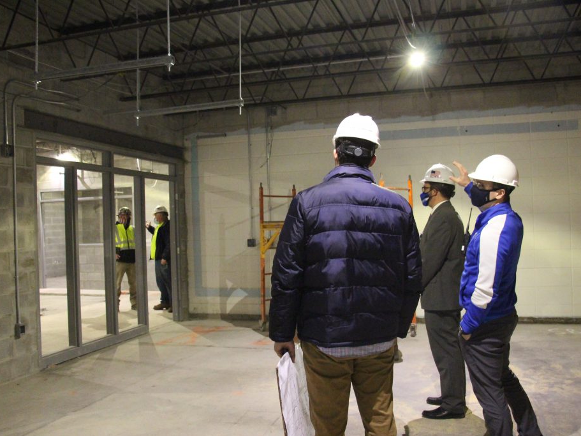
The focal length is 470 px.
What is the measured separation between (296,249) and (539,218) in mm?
5756

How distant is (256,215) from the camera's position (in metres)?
7.41

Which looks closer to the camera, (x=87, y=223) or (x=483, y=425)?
(x=483, y=425)

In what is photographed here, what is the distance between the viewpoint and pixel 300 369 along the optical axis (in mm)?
2011

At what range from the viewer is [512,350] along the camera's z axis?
16.9ft

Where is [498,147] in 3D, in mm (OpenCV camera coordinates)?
(2949, -995, 6567)

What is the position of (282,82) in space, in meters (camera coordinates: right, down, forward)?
(-0.12, -2.08, 7.19)

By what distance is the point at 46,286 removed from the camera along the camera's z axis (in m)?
10.8

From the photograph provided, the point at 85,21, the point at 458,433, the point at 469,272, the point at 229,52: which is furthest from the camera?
the point at 229,52

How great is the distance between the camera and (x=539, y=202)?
6.45 meters

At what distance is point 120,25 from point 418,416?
4.45 metres

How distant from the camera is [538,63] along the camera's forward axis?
257 inches

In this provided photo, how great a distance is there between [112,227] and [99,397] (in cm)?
234

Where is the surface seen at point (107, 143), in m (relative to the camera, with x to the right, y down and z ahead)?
(-2.28, -0.93, 5.86)

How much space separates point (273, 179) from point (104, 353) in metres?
3.45

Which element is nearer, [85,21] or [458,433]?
[458,433]

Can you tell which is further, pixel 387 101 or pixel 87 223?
pixel 87 223

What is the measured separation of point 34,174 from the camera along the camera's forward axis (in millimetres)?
4890

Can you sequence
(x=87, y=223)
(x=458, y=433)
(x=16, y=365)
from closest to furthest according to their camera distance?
(x=458, y=433)
(x=16, y=365)
(x=87, y=223)

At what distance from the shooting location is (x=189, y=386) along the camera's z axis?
4323mm

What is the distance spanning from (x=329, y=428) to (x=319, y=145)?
569cm

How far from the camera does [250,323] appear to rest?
7.07 metres

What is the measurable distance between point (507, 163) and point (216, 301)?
5826 millimetres
